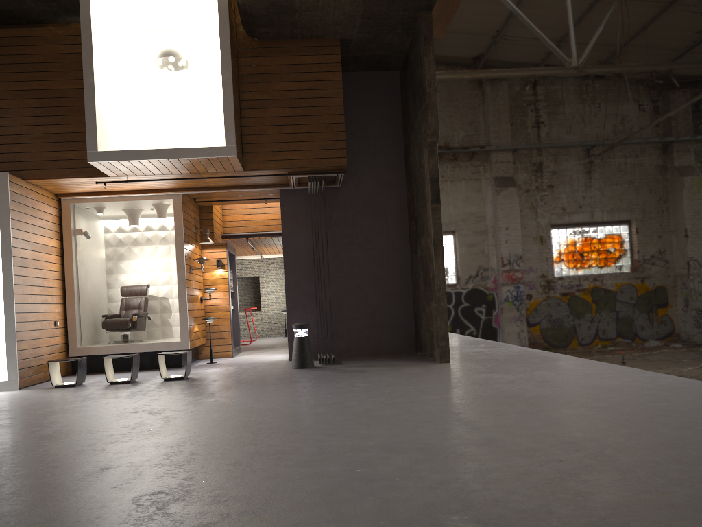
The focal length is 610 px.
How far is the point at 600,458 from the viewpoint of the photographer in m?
3.42

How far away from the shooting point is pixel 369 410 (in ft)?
17.5

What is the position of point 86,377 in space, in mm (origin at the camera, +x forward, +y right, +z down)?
(9772, -4253, 1348)

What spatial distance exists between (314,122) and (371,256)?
103 inches

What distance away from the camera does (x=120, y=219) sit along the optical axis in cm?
1201

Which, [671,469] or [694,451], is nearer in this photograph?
[671,469]

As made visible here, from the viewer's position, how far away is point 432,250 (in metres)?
8.91

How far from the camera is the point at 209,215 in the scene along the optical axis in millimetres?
12206

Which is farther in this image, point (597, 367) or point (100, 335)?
point (100, 335)

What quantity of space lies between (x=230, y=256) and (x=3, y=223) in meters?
5.41

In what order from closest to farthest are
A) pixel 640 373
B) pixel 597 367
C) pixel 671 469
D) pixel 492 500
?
1. pixel 492 500
2. pixel 671 469
3. pixel 640 373
4. pixel 597 367

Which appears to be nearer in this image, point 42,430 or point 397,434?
point 397,434

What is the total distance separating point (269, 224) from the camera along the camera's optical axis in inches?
539

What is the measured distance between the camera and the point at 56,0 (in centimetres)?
913

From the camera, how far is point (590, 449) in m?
3.62

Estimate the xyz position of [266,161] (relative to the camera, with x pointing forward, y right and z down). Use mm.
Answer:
(9326, -1300, -2030)

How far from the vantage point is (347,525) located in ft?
8.56

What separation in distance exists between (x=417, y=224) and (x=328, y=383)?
12.3 feet

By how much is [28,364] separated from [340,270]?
512 cm

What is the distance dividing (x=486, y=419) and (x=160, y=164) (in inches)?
240

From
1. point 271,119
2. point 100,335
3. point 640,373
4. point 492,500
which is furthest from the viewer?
point 100,335

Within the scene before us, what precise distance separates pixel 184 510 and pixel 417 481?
3.88 feet

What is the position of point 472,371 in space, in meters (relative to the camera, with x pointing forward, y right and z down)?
(7.68, 1.54, 0.98)
